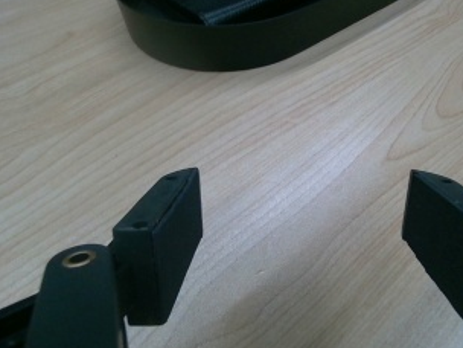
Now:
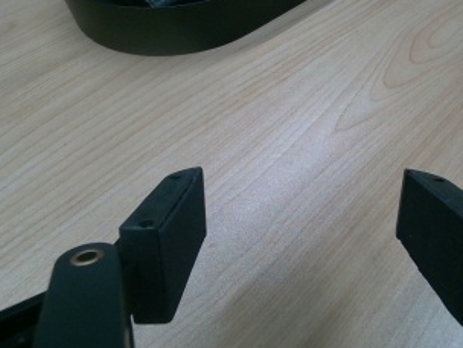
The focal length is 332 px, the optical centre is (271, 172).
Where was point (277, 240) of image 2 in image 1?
[328, 271]
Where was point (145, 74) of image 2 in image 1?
[195, 89]
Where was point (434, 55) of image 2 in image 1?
out of view
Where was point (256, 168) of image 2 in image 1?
[306, 193]
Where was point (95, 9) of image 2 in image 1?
[152, 25]
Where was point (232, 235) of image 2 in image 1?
[281, 262]
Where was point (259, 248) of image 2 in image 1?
[309, 277]
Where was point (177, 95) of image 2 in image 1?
[226, 112]
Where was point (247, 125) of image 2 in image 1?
[296, 148]
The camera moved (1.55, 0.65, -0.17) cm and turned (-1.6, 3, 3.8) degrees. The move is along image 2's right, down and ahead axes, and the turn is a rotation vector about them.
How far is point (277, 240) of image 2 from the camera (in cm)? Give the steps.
Same point in image 1: (328, 271)
Lens distortion: small
Corrected for the turn = (328, 271) rotated by (1.6, -3, -3.8) degrees = (316, 257)
Shift in x = 316 − 277 = 39 px
Pixels from centre = 316 − 271 = 45 px
Depth = (focal length × move right − pixels from centre × move ahead) ÷ shift = (332 × 1.55 − 45 × (-0.17)) ÷ 39 = (514.6 − (-7.65)) ÷ 39 = 522.25 ÷ 39 = 13.4 cm
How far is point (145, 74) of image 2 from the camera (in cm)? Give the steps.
Same point in image 1: (195, 89)
Lens distortion: small
Corrected for the turn = (195, 89) rotated by (1.6, -3, -3.8) degrees = (170, 84)
Shift in x = 170 − 145 = 25 px
Pixels from centre = 170 − 271 = -101 px
Depth = (focal length × move right − pixels from centre × move ahead) ÷ shift = (332 × 1.55 − (-101) × (-0.17)) ÷ 25 = (514.6 − 17.17) ÷ 25 = 497.43 ÷ 25 = 19.9 cm
